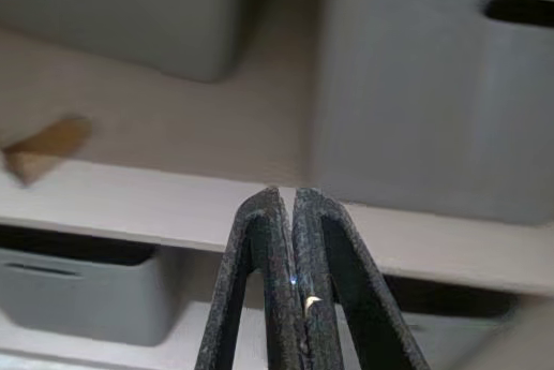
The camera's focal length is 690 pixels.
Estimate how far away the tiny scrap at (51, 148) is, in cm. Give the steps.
True size ≈ 8.4 cm
Edges: (6, 169), (91, 131)
Size in pixels = √((91 - 6)² + (169 - 131)²) = 93 px
Distance from the camera = focal length · true size / size in pixels = 690 · 8.4 / 93 = 62.3 cm
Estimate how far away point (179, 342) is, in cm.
97.4
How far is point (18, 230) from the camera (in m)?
0.752
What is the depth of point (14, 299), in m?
0.856
